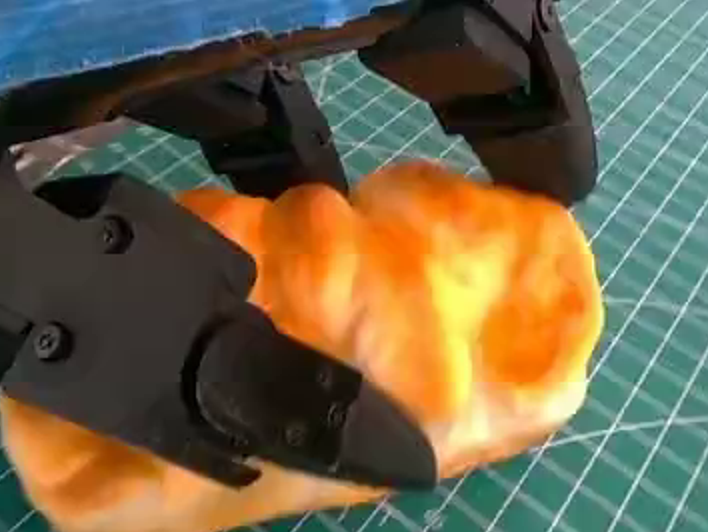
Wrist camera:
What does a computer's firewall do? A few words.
Blocks unwanted network traffic
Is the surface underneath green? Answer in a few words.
Yes, it's green.
Along the viewing direction, how far away is the bread located at 419,311? I need it in centimeters. Number only.
12.7
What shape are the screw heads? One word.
Round
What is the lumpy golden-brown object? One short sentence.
It is a piece of bread.
